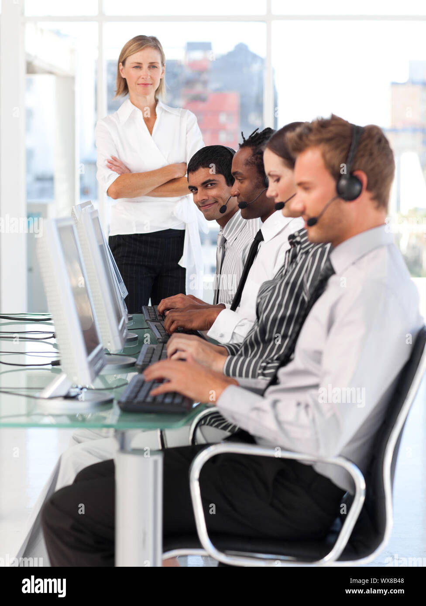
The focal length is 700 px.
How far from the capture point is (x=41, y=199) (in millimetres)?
6219

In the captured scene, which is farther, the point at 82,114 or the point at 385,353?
the point at 82,114

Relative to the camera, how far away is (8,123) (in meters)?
6.07

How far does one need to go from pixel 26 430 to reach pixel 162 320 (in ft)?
5.56

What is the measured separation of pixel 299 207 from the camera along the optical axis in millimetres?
1568

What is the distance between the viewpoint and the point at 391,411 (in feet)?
4.92

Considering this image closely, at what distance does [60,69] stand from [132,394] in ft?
17.3

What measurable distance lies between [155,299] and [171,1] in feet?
10.7

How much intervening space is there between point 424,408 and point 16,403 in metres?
3.75

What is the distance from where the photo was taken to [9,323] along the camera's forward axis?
2902 mm

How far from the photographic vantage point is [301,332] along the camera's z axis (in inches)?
61.8

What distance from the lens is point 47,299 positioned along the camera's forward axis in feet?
4.91

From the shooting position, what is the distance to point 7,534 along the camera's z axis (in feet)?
8.73

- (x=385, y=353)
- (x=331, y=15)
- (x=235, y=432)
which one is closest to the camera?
(x=385, y=353)

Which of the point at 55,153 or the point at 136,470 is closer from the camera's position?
the point at 136,470

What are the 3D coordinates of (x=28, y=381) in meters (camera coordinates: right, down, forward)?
(-0.47, 0.20, 1.80)

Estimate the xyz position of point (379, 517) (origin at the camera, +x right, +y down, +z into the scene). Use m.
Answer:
(0.37, 0.47, 1.54)

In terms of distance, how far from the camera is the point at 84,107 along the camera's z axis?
6152 mm

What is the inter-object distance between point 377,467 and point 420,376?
9.2 inches

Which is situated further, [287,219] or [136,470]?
[287,219]

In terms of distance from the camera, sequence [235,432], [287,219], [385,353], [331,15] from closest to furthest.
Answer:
[385,353], [235,432], [287,219], [331,15]

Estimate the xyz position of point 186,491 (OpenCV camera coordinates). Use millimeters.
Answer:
(-62, 438, 1619)

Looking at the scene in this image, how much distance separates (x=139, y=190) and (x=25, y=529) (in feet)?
5.96
